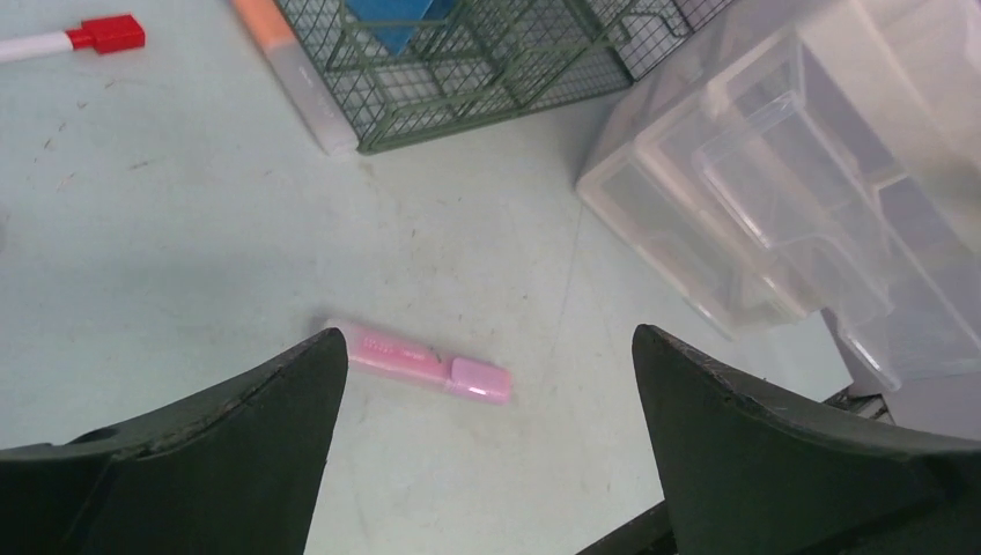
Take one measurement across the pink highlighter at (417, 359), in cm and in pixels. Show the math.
Physical span ≈ 2.1 cm
Endpoints: (411, 381), (422, 344)
Span in the image = √((422 − 411)² + (381 − 344)²) = 39 px
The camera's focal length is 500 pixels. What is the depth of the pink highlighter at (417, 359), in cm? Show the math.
Distance from the camera = focal length × physical span / span in the image = 500 × 2.1 / 39 = 26.9 cm
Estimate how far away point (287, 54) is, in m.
0.306
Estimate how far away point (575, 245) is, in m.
0.417
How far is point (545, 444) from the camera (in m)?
0.322
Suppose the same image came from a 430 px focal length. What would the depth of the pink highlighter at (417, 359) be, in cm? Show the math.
Distance from the camera = focal length × physical span / span in the image = 430 × 2.1 / 39 = 23.2 cm
